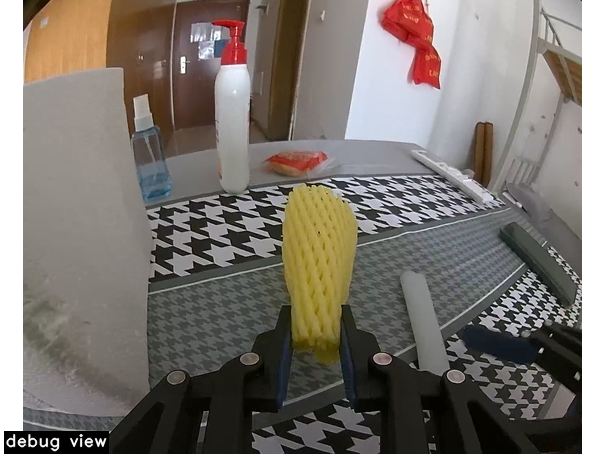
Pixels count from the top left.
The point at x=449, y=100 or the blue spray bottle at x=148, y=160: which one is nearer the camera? the blue spray bottle at x=148, y=160
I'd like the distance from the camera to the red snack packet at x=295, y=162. Its depth is about 31.2 centimetres.
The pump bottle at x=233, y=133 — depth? Around 23.5 centimetres.
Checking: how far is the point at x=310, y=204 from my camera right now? About 15.4 centimetres.
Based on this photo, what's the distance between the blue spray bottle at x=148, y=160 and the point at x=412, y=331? About 31.3 centimetres apart.
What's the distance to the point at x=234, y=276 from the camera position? Its depth is about 18.1 centimetres.
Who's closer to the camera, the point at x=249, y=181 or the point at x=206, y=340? The point at x=206, y=340 sits closer.
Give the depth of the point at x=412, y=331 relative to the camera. 15.2 centimetres from the camera.
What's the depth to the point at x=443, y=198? 32.7 centimetres or so.
